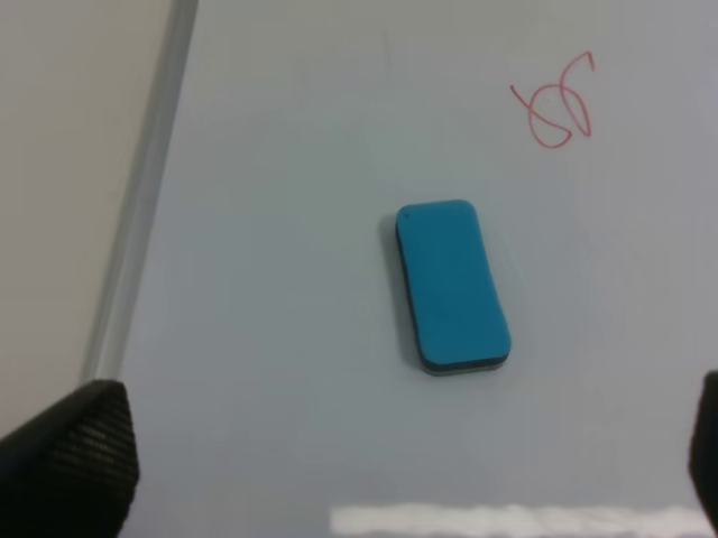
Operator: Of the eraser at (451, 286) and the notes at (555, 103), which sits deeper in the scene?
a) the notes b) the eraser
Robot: a
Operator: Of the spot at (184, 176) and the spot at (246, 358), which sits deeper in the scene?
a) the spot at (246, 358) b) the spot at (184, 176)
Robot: b
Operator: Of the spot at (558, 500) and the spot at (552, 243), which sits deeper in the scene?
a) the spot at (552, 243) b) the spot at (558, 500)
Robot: a
